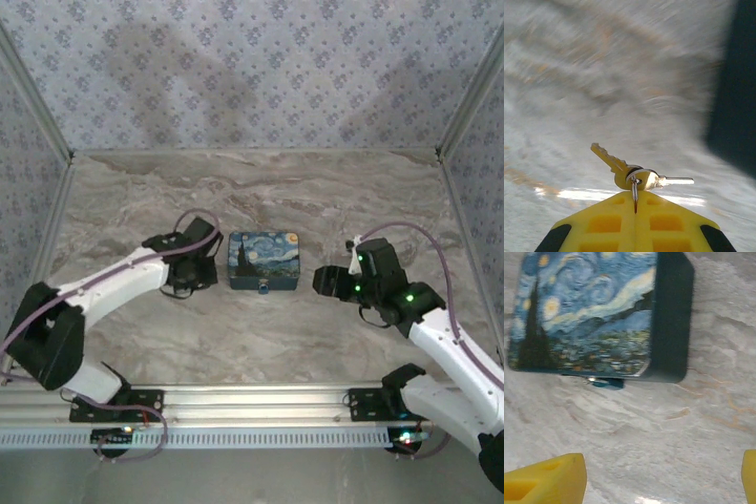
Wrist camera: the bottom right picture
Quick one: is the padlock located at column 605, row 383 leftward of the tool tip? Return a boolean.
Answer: true
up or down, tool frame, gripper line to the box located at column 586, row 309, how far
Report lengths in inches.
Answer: 0.9 up
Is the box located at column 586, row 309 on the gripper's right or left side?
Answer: left
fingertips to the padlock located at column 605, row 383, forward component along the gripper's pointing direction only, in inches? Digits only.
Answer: 6.1
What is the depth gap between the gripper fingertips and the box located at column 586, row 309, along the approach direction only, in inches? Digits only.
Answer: 5.7
